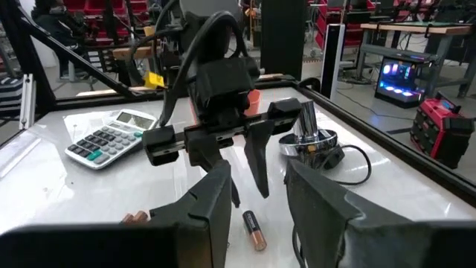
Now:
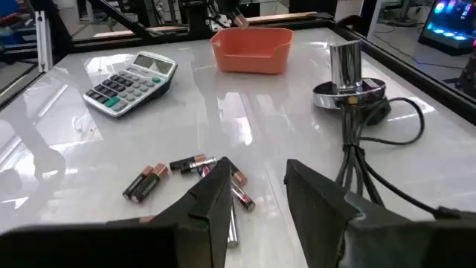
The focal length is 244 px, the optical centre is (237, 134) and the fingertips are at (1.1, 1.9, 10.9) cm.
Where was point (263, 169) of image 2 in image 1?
[238, 213]
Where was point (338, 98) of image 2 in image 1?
[299, 147]
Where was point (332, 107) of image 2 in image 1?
[294, 155]
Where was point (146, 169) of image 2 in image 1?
[126, 217]
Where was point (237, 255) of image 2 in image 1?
out of view
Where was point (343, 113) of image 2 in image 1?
[303, 159]
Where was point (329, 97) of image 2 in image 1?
[292, 146]
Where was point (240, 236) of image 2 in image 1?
out of view
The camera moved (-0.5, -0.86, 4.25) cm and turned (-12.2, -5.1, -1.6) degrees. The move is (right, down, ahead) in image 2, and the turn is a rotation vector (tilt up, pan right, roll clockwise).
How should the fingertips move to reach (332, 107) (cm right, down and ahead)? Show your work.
In image 1: (294, 155)
Lens distortion: small
With the camera's turn undone = (294, 155) rotated by (12.2, 5.1, 1.6) degrees = (318, 105)
Parallax in x = 318 - 332 = -14 px
Pixels from centre = 318 - 237 = 81 px
Depth = (focal length × move right - pixels from centre × move ahead) / parallax = (244 × (-0.5) - 81 × 4.25) / (-14) = (-122 - 344.25) / (-14) = -466.25 / (-14) = 33.3 cm
Right of the camera = (x - centre x) × depth / focal length = (332 - 237) × 33.3 / 244 = 13.0 cm
Down from the camera = (y - centre y) × depth / focal length = (107 - 134) × 33.3 / 244 = -3.7 cm
From the fingertips = (right, down, depth) - fingertips = (13.0, -3.7, 33.3) - (1.1, 1.9, 10.9) = (11.9, -5.6, 22.4) cm
Between the fingers? no
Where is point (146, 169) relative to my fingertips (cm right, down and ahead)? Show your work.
In image 1: (126, 217)
Lens distortion: small
With the camera's turn undone = (126, 217) rotated by (12.2, 5.1, 1.6) degrees = (154, 158)
Parallax in y = 158 - 169 = -11 px
Pixels from centre = 158 - 134 = 24 px
Depth = (focal length × move down - pixels from centre × move ahead) / parallax = (244 × (-0.86) - 24 × 4.25) / (-11) = (-209.84 - 102) / (-11) = -311.84 / (-11) = 28.3 cm
Right of the camera = (x - centre x) × depth / focal length = (146 - 237) × 28.3 / 244 = -10.6 cm
Down from the camera = (y - centre y) × depth / focal length = (169 - 134) × 28.3 / 244 = 4.1 cm
From the fingertips = (right, down, depth) - fingertips = (-10.6, 4.1, 28.3) - (1.1, 1.9, 10.9) = (-11.7, 2.2, 17.4) cm
Between the fingers? no
